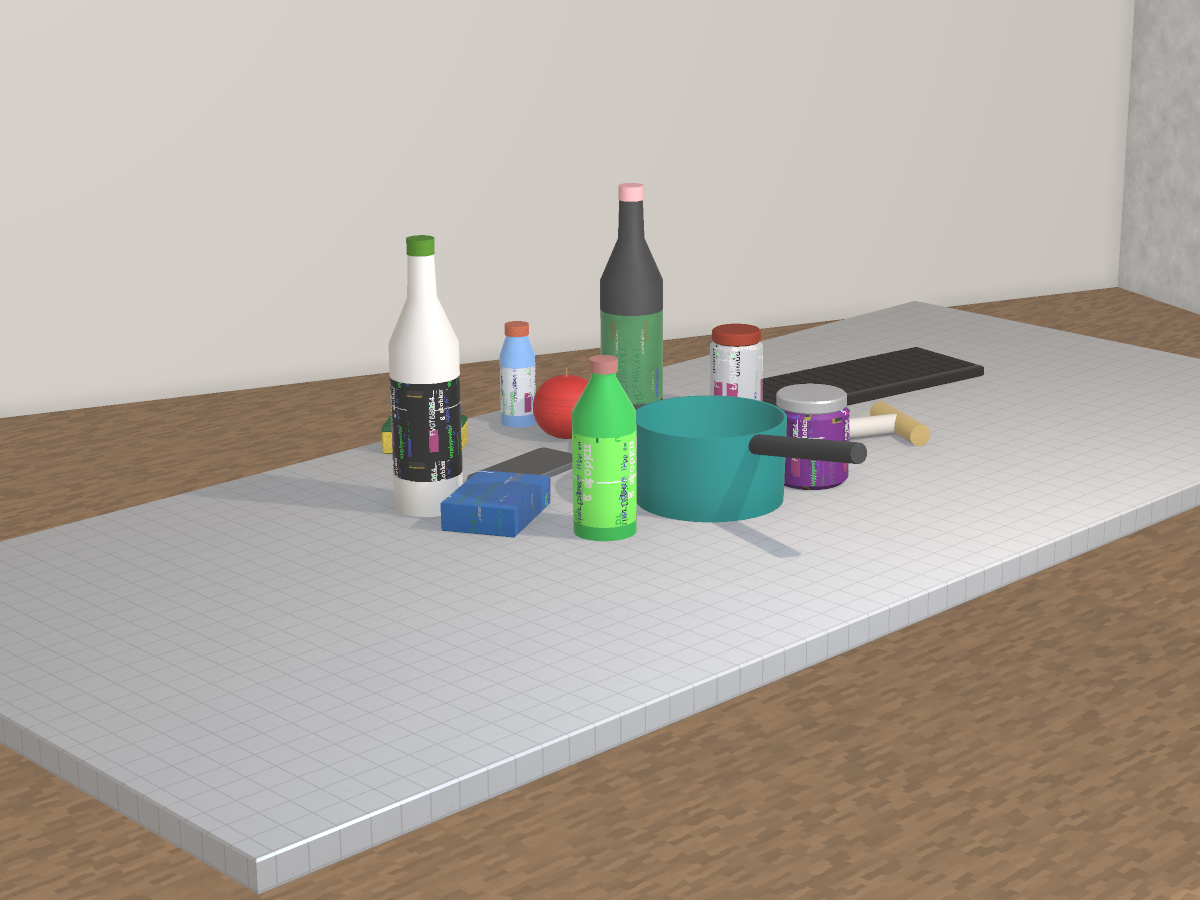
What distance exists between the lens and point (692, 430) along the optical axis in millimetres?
2554

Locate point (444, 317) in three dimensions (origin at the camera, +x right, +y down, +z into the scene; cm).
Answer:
(-16.7, -14.2, 240.7)

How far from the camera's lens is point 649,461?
242.9 cm

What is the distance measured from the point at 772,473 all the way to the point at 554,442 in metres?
0.36

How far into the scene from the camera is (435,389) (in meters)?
2.40

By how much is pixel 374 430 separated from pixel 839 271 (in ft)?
5.29

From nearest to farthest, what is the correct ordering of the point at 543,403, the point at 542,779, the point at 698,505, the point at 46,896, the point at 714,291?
the point at 698,505 < the point at 543,403 < the point at 46,896 < the point at 542,779 < the point at 714,291

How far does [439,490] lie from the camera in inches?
95.88

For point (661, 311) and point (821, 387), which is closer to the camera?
point (821, 387)

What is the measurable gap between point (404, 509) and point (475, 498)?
95 mm

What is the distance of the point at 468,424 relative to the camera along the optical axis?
2.78m

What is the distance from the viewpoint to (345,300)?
5.73 meters

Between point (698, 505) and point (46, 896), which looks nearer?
point (698, 505)

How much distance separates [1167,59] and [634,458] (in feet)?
14.52

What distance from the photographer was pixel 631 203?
2.67 m

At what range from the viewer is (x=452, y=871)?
3.21 meters

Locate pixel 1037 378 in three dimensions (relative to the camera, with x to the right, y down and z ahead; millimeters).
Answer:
(578, -94, 2961)
